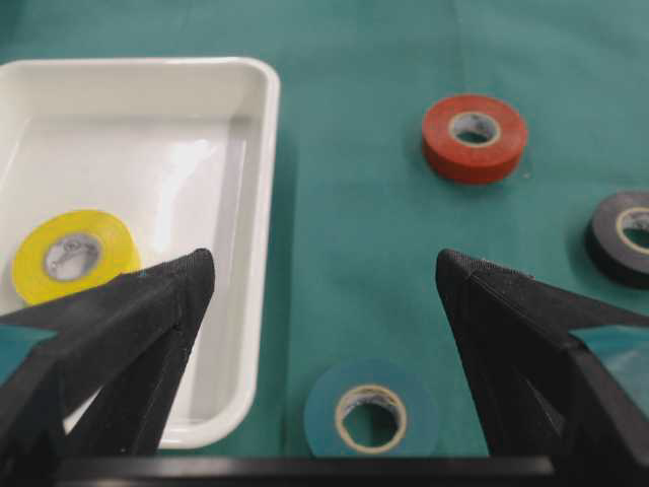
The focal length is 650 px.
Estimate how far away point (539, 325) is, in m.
0.10
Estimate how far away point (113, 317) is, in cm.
11.3
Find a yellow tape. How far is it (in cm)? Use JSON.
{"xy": [88, 240], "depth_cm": 42.2}
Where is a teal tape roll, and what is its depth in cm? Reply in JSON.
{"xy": [357, 383], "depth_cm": 36.5}
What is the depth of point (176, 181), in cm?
47.6
